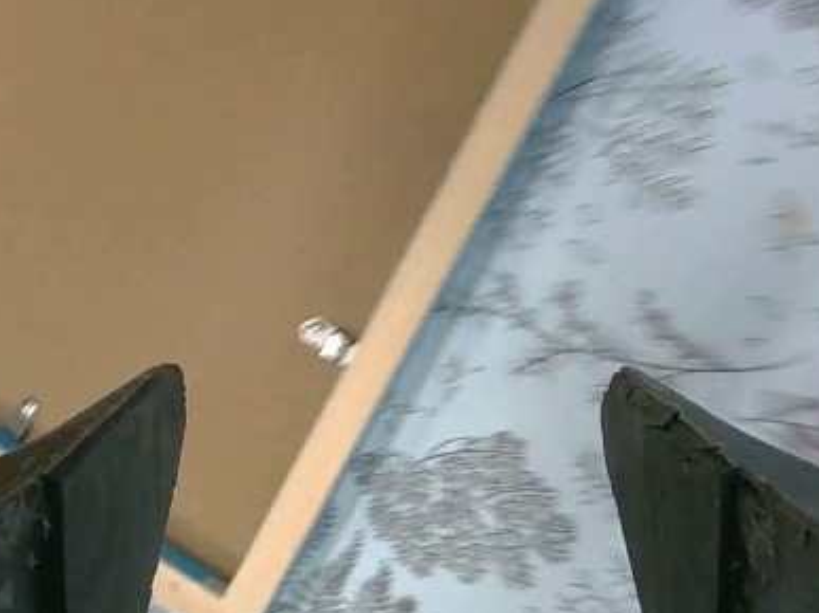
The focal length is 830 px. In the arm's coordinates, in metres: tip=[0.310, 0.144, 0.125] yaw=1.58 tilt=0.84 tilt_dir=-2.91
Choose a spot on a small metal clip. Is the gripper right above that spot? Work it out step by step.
Small metal clip: at (333, 345)
Spot straight below the gripper: (481, 318)
Gap right in the image ~ -0.046 m
Gap up in the image ~ -0.008 m
Image right, in the arm's axes = (cos(yaw), sin(yaw)) = (cos(1.58), sin(1.58)) = (-0.009, 1.000)
Image up, in the arm's axes = (-sin(yaw), cos(yaw)) = (-1.000, -0.009)
Move = gap right * image right + gap up * image up = -0.046 * (-0.009, 1.000) + (-0.008) * (-1.000, -0.009) = (0.008, -0.046) m
New position = tip + move = (0.310, 0.144) + (0.008, -0.046) = (0.318, 0.098) m
Distance to move = sqrt(0.008**2 + (-0.046)**2) = 0.047 m
Lined up (within 0.02 m)? 0.047 >= 0.02, so no
